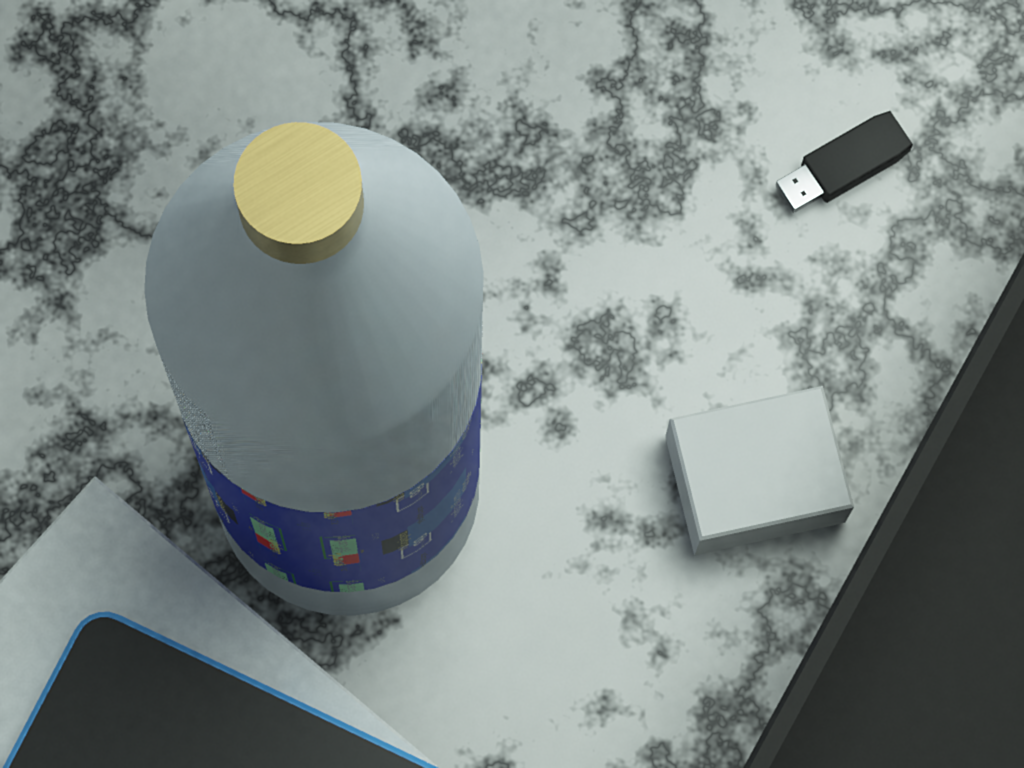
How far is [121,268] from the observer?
1015 mm

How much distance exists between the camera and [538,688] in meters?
0.98

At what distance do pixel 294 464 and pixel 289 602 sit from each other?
0.692ft

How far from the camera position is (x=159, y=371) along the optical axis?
1005 mm

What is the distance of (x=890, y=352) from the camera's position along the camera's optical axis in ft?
3.32

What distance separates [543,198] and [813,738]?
0.21 meters

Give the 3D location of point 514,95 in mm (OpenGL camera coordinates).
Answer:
(1, 100, -1033)

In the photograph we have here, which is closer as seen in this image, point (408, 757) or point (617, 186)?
point (408, 757)

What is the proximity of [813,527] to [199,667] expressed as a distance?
0.22 metres

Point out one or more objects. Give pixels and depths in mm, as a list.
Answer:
- bottle (326, 359): 737 mm
- USB stick (846, 161): 1019 mm

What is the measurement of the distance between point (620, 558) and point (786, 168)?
15.0cm

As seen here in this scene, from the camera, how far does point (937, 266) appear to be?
40.14 inches

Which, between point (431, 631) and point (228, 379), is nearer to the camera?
point (228, 379)

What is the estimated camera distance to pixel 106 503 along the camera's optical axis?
36.55 inches

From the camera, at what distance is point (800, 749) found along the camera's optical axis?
97.2 centimetres

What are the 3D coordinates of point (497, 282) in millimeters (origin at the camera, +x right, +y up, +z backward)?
(-5, 35, -1016)

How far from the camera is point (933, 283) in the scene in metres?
1.02

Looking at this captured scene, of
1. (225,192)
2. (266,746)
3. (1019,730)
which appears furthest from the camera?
(1019,730)
